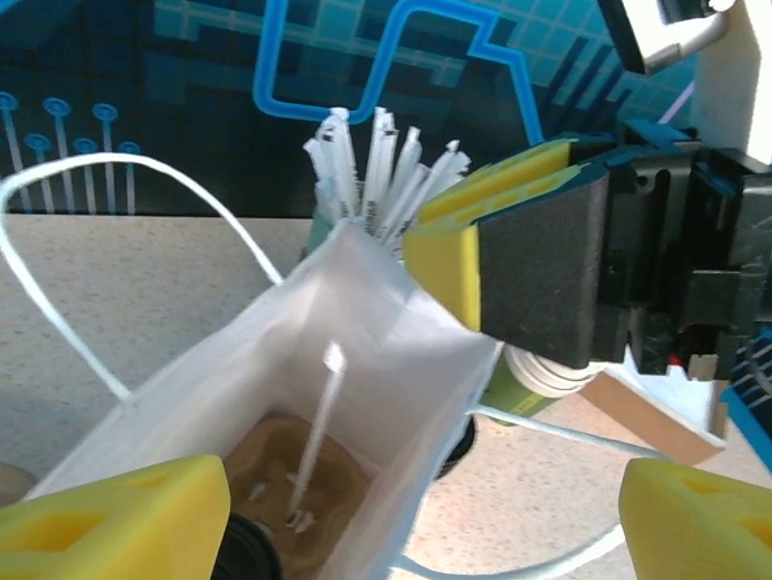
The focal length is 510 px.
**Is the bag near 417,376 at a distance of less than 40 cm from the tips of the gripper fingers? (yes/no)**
yes

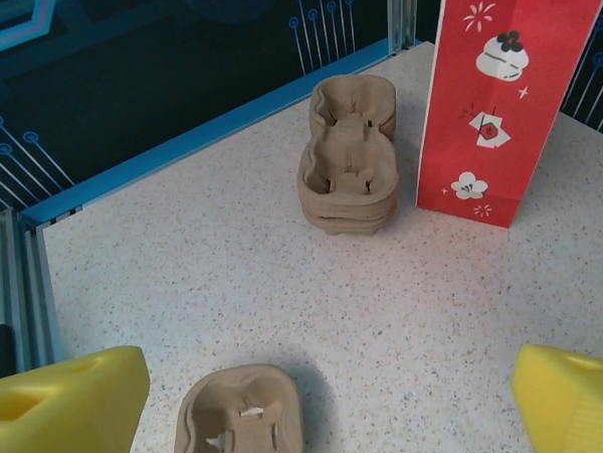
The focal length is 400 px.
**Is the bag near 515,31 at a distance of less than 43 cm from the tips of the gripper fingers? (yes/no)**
yes

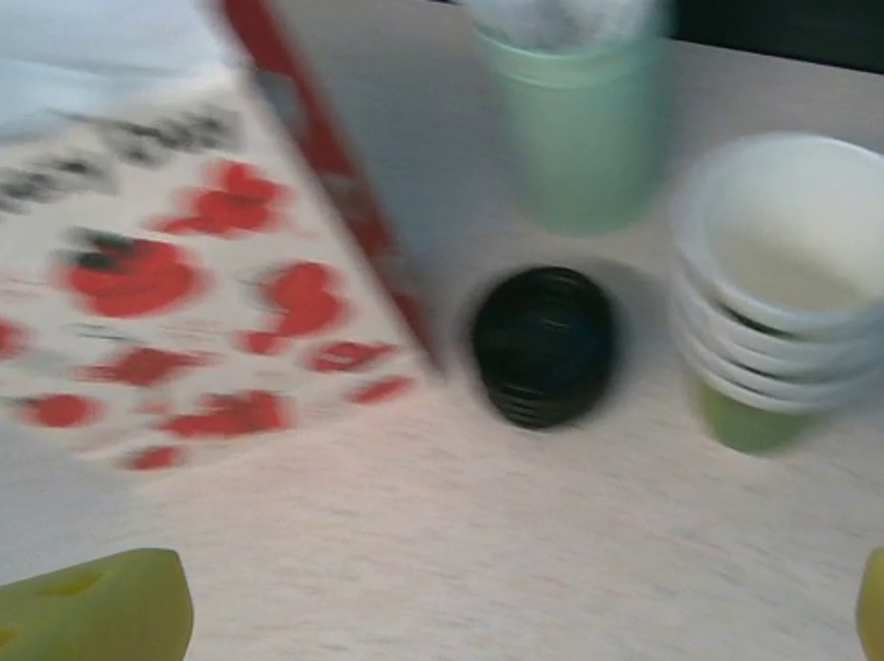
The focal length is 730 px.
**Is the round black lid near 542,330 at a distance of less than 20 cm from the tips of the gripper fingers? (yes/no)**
no

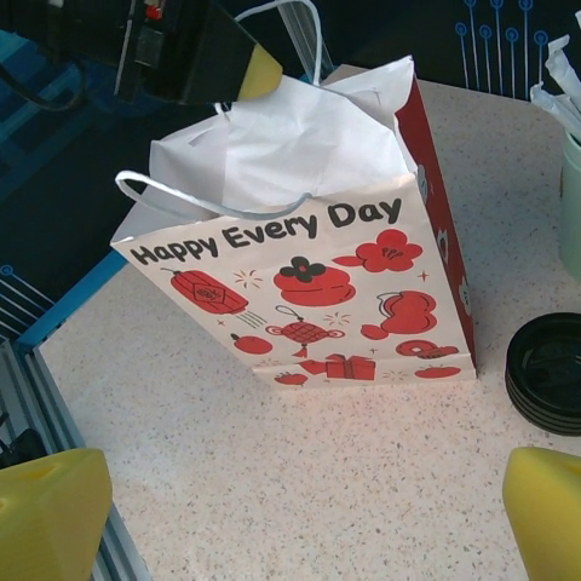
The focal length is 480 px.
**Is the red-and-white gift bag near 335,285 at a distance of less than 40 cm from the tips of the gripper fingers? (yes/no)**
yes

